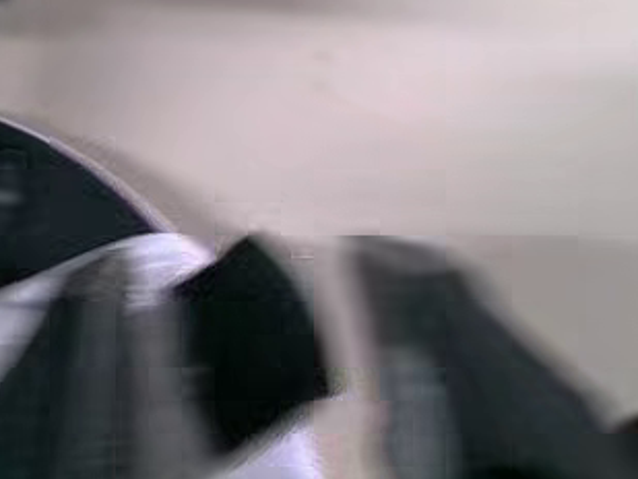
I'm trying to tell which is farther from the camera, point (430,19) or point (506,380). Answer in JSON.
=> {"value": "point (430,19)"}
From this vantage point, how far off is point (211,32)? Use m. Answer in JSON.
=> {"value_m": 0.164}
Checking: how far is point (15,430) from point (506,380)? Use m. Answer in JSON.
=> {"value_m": 0.044}
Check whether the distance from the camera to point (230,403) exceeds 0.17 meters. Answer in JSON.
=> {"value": false}
